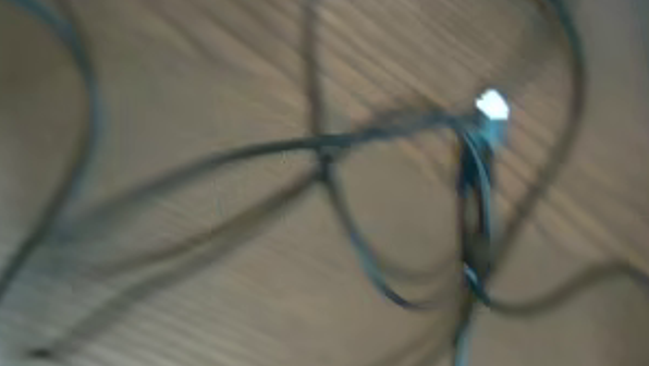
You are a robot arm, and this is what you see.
pixel (643, 75) depth estimate ... 56 centimeters
pixel (14, 264) depth ... 32 centimeters
pixel (597, 221) depth ... 53 centimeters
